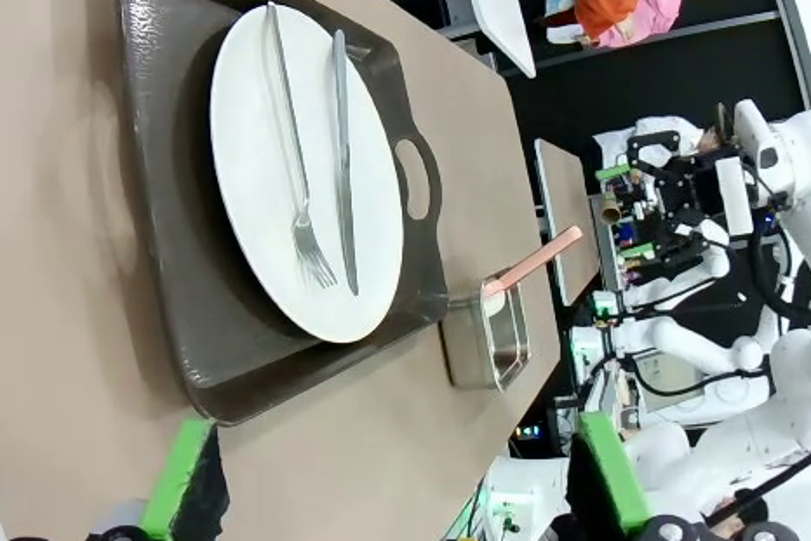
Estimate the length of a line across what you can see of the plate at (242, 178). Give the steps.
True size ~ 25.3 cm
Edges: (249, 13), (364, 337)
Size in pixels = sqrt((364 - 249)**2 + (337 - 13)**2) = 344 px
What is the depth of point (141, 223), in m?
0.325
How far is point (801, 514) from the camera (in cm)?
341.5
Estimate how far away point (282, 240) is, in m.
0.417
